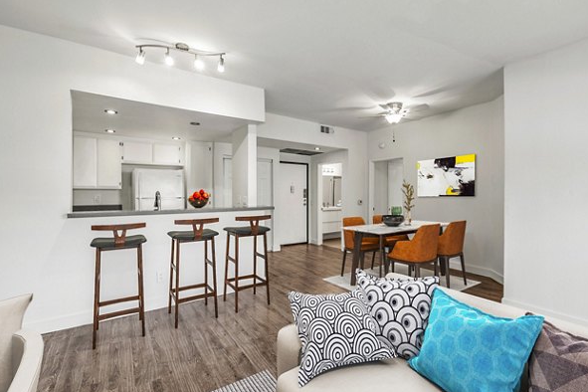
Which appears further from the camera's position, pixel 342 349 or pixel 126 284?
pixel 126 284

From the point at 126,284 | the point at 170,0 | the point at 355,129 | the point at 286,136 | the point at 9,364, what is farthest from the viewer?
the point at 355,129

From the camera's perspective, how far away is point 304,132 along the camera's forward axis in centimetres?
549

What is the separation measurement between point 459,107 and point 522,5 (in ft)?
8.81

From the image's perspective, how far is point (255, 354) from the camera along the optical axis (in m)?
2.20

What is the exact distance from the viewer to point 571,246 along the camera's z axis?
2686 millimetres

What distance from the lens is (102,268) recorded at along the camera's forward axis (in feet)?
9.17

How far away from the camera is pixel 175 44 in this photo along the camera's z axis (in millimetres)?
2674

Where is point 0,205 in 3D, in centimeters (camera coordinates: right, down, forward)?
(-249, 8, 239)

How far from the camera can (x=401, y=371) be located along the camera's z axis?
3.96ft

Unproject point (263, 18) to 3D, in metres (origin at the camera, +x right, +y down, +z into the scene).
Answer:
(-0.25, -1.46, 2.30)

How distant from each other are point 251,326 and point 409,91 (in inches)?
141

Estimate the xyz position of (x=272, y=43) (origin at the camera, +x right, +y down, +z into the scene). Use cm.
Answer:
(-21, -146, 268)

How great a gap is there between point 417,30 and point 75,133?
16.3ft

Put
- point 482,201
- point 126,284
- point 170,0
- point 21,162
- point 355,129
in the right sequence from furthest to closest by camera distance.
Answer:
1. point 355,129
2. point 482,201
3. point 126,284
4. point 21,162
5. point 170,0

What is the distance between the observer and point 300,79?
3.52 meters

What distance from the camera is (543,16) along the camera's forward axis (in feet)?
7.44

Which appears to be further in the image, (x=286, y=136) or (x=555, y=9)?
(x=286, y=136)

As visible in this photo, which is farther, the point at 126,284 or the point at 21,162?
the point at 126,284

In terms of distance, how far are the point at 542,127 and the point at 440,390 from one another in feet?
9.91

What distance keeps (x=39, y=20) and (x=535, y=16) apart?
4.05 m

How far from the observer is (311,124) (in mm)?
5589

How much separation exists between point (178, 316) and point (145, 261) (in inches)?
27.7
